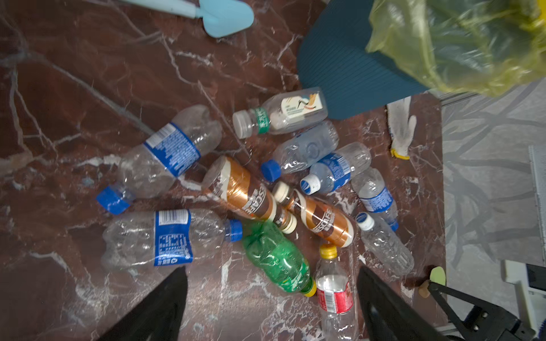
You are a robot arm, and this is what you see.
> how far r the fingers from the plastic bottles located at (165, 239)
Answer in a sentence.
Distance is 17.9 cm.
